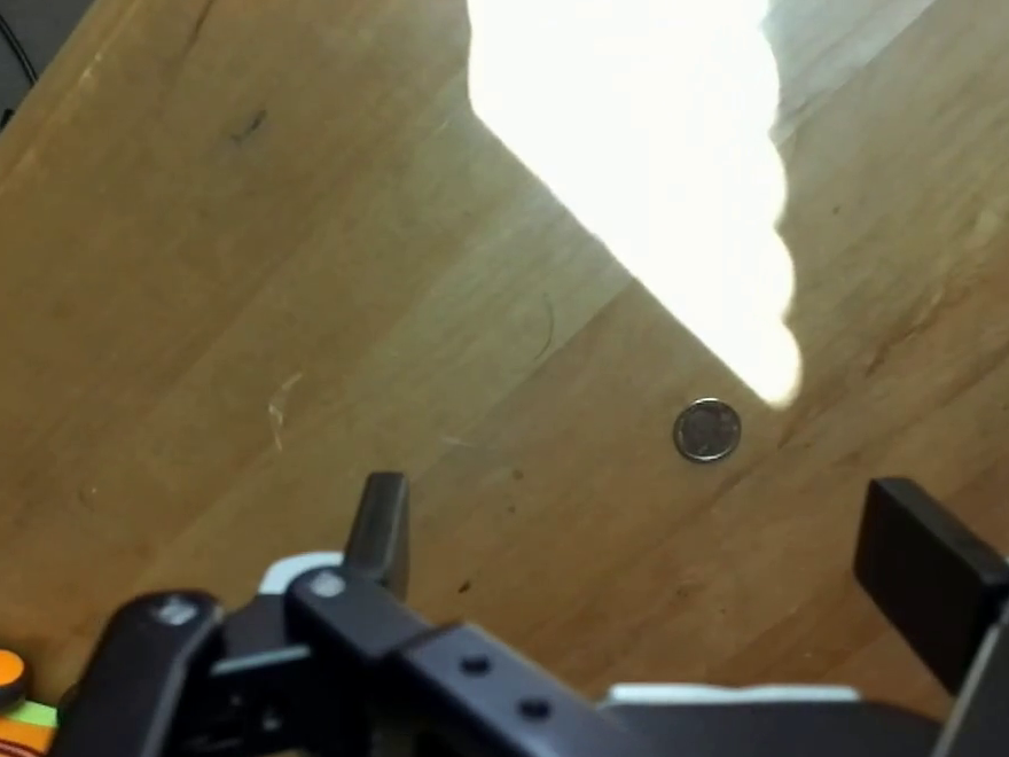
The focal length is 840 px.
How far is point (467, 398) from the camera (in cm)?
30.8
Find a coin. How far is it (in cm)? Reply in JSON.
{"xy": [705, 431], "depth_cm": 30.9}
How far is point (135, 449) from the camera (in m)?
0.320
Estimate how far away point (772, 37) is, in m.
0.263
